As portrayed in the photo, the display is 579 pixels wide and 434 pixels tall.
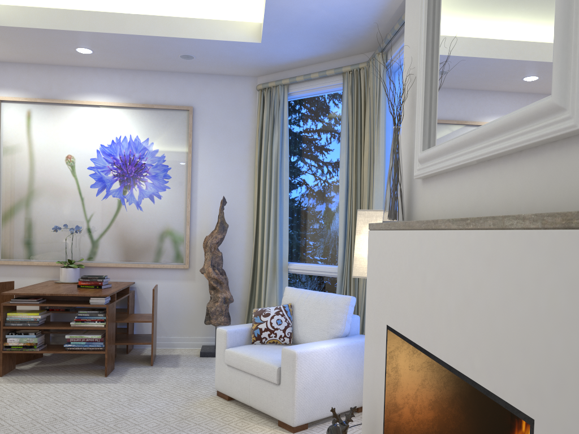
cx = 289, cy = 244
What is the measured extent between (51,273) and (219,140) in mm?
1905

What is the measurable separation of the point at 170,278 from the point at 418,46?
333 centimetres

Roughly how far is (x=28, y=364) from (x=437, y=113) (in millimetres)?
3664

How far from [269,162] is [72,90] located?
1.86m

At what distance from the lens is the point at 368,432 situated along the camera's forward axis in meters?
1.91

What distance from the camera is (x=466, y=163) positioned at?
1.30 m

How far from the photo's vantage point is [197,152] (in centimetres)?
454

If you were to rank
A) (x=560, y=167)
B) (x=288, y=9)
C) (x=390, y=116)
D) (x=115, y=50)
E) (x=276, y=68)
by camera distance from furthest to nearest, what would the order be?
(x=276, y=68) > (x=115, y=50) > (x=390, y=116) > (x=288, y=9) > (x=560, y=167)

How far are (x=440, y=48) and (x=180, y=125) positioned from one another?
131 inches

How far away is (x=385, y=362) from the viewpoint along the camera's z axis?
1.73 metres

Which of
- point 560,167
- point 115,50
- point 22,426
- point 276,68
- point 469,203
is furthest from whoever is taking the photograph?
point 276,68

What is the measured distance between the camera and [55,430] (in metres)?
2.66

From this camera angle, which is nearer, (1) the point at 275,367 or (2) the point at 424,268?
(2) the point at 424,268

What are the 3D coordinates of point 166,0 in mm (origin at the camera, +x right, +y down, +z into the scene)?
(-909, -1801, 3701)

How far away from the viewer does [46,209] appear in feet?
14.5

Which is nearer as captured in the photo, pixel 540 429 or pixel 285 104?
pixel 540 429

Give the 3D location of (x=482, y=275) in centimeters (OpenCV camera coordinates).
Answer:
(40, 7, 105)

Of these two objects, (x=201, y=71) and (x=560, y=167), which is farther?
(x=201, y=71)

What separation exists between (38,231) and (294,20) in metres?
2.85

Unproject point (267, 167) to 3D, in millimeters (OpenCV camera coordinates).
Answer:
(-191, -669, 4383)

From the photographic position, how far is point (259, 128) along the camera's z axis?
4.47 m

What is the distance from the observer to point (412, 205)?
5.87 feet

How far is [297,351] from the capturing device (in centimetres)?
269
